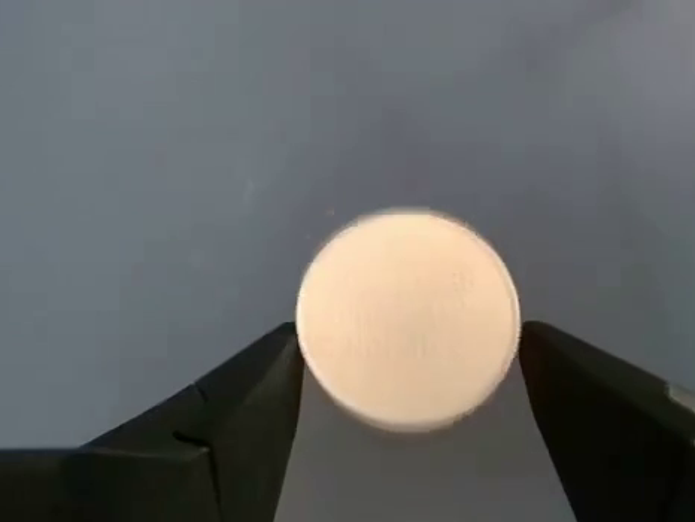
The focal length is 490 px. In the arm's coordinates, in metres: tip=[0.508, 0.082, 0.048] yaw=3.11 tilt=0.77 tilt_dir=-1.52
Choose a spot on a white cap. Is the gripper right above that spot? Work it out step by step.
White cap: pixel (409, 318)
Spot straight below the gripper: (426, 350)
Gap right in the picture ≈ -0.003 m
Gap up in the picture ≈ 0.003 m
Picture right, in the arm's axes = (cos(yaw), sin(yaw)) = (cos(3.11), sin(3.11)) = (-1.000, 0.032)
Picture up, in the arm's axes = (-sin(yaw), cos(yaw)) = (-0.032, -1.000)
Move = gap right × picture right + gap up × picture up = -0.003 × (-1.000, 0.032) + 0.003 × (-0.032, -1.000) = (0.003, -0.003) m
Goal = tip + move = (0.508, 0.082) + (0.003, -0.003) = (0.511, 0.079) m
Length of the move = √(0.003² + (-0.003)²) = 0.004 m
Lined up (within 0.02 m)? 0.004 < 0.02, so yes
